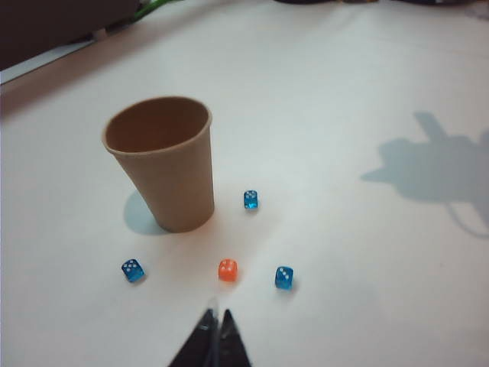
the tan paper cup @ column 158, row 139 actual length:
0.105 m
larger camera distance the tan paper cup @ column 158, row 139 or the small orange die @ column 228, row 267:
the tan paper cup
